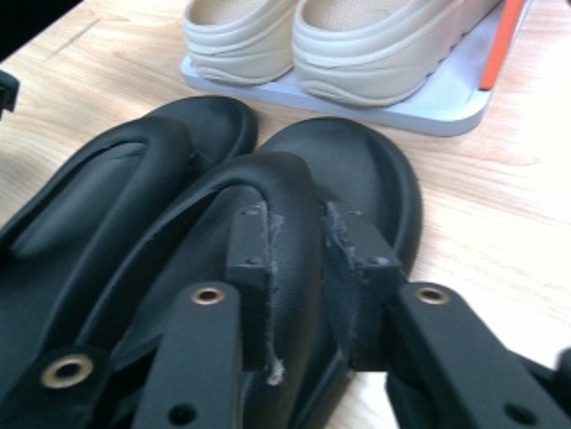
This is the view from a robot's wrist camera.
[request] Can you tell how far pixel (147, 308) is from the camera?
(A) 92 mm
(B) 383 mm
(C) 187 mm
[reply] (C) 187 mm
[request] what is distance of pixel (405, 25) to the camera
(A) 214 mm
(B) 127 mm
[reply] (A) 214 mm
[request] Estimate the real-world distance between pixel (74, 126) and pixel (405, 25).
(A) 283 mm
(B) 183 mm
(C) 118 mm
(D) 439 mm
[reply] (A) 283 mm
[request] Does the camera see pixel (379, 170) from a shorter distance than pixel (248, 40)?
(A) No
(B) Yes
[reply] (B) Yes
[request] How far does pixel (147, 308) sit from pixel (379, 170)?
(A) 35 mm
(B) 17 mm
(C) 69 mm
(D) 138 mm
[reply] (D) 138 mm
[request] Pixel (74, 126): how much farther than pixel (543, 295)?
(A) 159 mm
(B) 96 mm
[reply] (A) 159 mm
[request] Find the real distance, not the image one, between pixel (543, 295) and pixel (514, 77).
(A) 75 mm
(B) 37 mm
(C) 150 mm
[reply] (C) 150 mm
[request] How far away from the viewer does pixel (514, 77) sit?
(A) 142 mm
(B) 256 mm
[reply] (B) 256 mm
